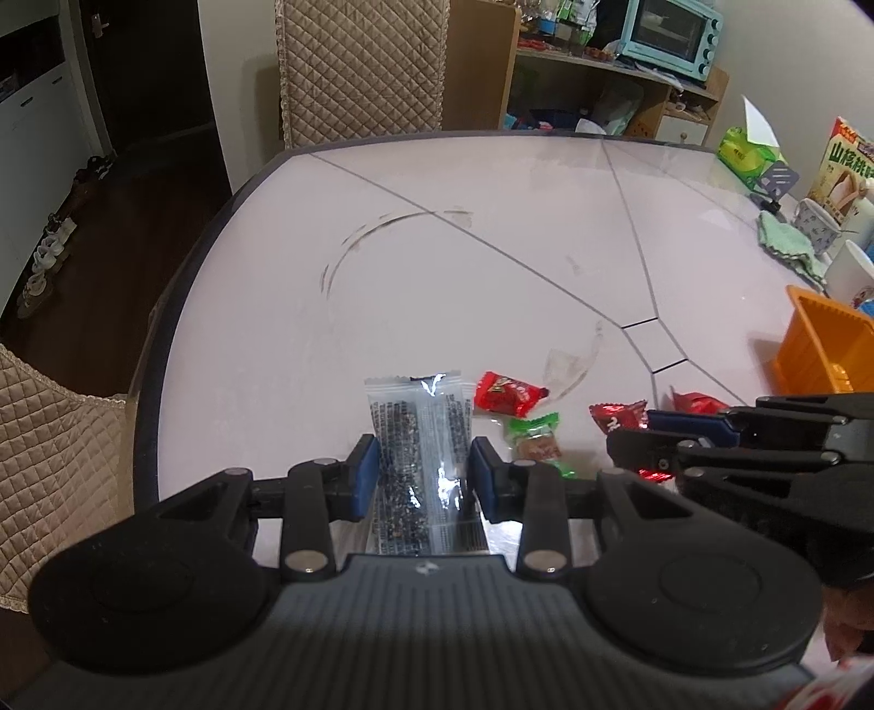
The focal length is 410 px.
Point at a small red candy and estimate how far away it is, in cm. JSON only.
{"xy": [502, 395], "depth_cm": 23.3}
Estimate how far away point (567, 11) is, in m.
0.92
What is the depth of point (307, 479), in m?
0.09
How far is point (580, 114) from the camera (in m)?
1.27
